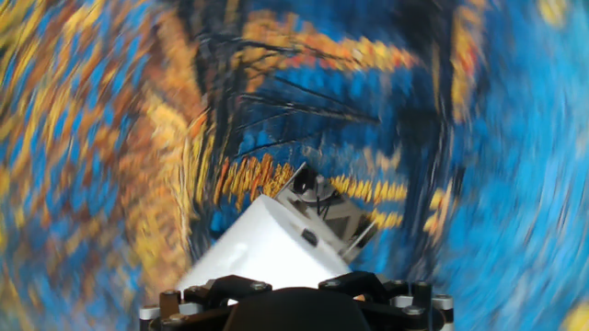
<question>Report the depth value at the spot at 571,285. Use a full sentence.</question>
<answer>From where the picture was taken, the spot at 571,285 is about 44.3 cm away.</answer>
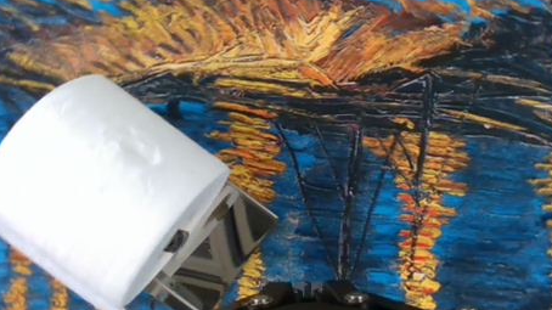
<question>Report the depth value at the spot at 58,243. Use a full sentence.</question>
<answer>From where the picture was taken, the spot at 58,243 is about 33.5 cm away.</answer>
